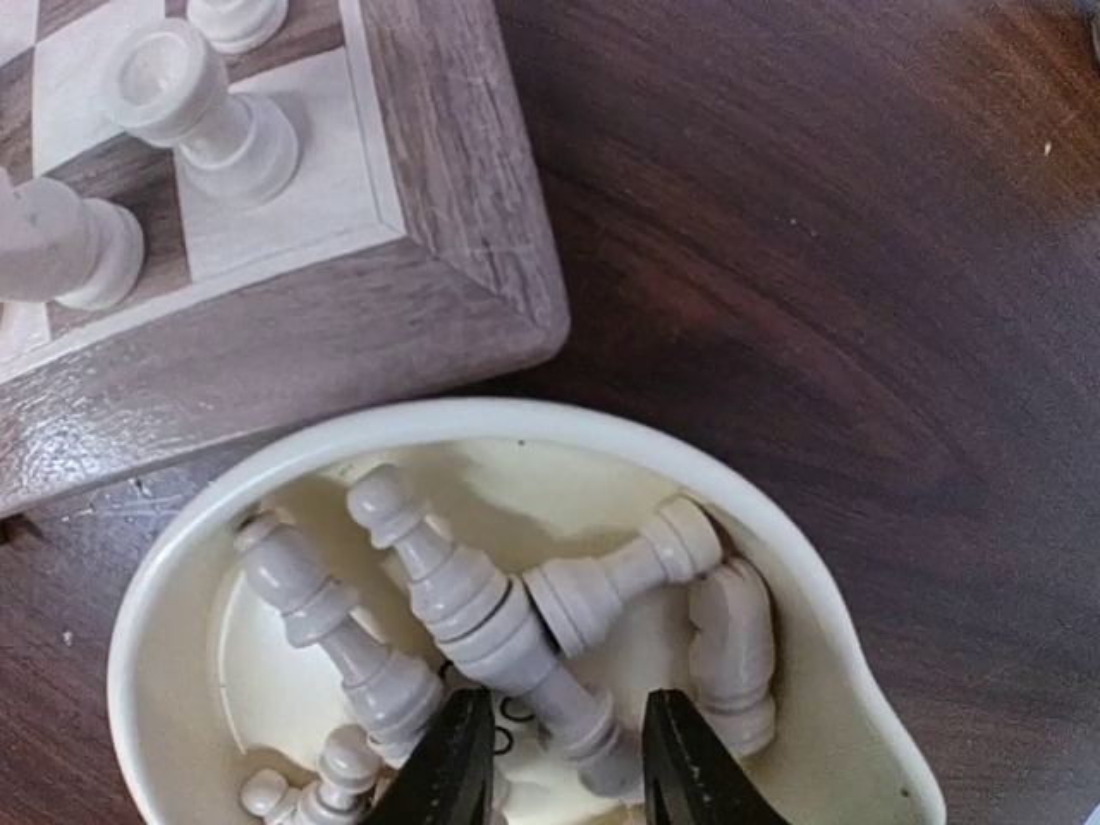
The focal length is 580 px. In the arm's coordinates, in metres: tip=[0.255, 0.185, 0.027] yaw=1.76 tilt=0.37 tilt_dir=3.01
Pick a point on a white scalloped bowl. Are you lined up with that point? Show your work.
White scalloped bowl: pixel (533, 482)
Going straight down, the gripper lands at: (567, 720)
Error right in the picture ≈ -0.004 m
Error up in the picture ≈ 0.043 m
Picture right, in the arm's axes = (cos(yaw), sin(yaw)) = (cos(1.76), sin(1.76)) = (-0.188, 0.982)
Picture up, in the arm's axes = (-sin(yaw), cos(yaw)) = (-0.982, -0.188)
Move = error right * picture right + error up * picture up = -0.004 * (-0.188, 0.982) + 0.043 * (-0.982, -0.188) = (-0.041, -0.012) m
Goal = tip + move = (0.255, 0.185) + (-0.041, -0.012) = (0.214, 0.173) m
Distance to move = sqrt((-0.041)^2 + (-0.012)^2) = 0.043 m
Lined up (within 0.02 m)? 0.043 >= 0.02, so no
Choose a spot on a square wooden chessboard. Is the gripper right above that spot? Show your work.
Square wooden chessboard: pixel (399, 275)
Going straight down, the gripper lands at: (567, 720)
Error right in the picture ≈ -0.023 m
Error up in the picture ≈ 0.075 m
Picture right, in the arm's axes = (cos(yaw), sin(yaw)) = (cos(1.76), sin(1.76)) = (-0.188, 0.982)
Picture up, in the arm's axes = (-sin(yaw), cos(yaw)) = (-0.982, -0.188)
Move = error right * picture right + error up * picture up = -0.023 * (-0.188, 0.982) + 0.075 * (-0.982, -0.188) = (-0.069, -0.037) m
Goal = tip + move = (0.255, 0.185) + (-0.069, -0.037) = (0.186, 0.148) m
Distance to move = sqrt((-0.069)^2 + (-0.037)^2) = 0.078 m
Lined up (within 0.02 m)? 0.078 >= 0.02, so no
